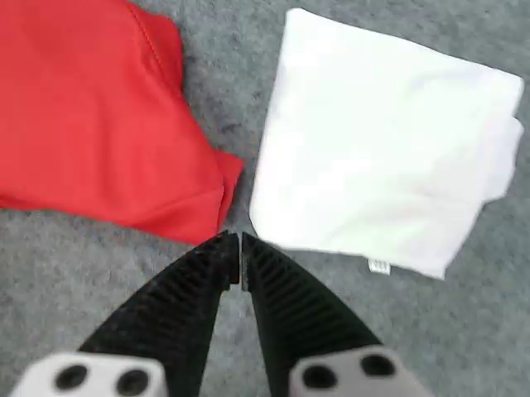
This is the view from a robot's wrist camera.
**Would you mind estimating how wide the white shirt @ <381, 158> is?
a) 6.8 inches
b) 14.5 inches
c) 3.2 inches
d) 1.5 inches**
a)

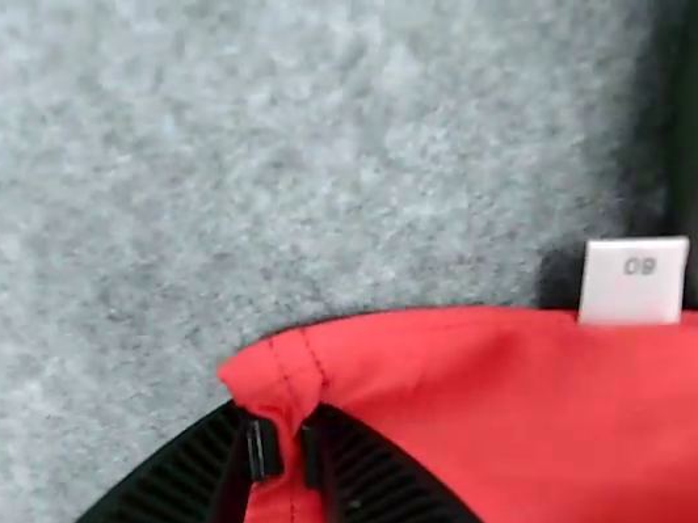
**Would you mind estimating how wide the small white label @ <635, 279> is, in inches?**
0.6 inches

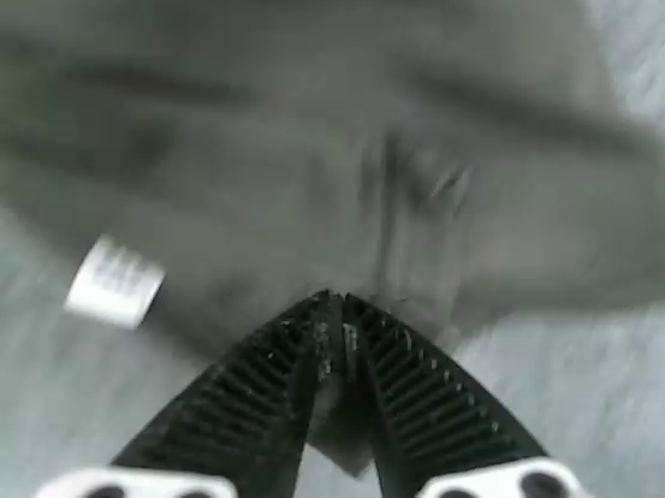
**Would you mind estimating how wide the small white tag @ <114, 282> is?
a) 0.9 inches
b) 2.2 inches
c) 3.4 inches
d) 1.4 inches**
a)

